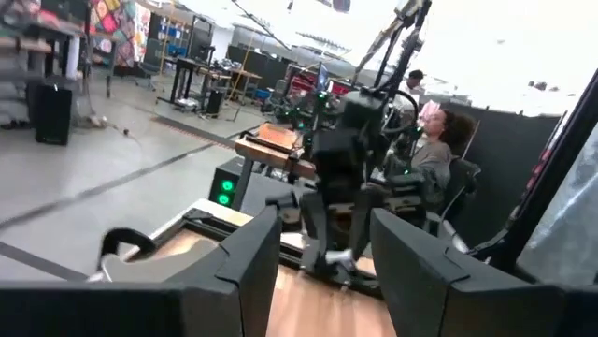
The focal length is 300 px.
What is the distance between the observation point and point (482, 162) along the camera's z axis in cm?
368.5

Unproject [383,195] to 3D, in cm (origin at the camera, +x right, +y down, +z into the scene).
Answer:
(9.3, 2.7, 34.2)

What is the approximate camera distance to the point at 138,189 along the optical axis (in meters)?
2.67

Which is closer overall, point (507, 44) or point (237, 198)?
point (237, 198)

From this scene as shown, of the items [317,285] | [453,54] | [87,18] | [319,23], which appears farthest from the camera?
[319,23]

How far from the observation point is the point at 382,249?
0.293 feet

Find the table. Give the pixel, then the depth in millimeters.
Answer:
(322, 314), 621 millimeters

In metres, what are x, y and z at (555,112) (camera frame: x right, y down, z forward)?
(2.508, -0.570, 2.945)

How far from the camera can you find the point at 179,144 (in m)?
4.15

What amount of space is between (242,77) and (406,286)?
6.00 metres

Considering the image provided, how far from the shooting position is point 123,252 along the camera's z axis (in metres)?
0.61

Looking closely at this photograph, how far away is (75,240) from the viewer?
6.051ft

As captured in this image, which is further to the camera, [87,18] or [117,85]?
[117,85]

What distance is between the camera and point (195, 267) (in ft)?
0.21

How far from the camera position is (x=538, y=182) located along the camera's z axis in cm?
62.0

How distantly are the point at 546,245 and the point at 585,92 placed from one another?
2364mm

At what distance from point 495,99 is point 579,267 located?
301.0 centimetres

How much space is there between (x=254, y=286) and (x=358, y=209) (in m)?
0.27
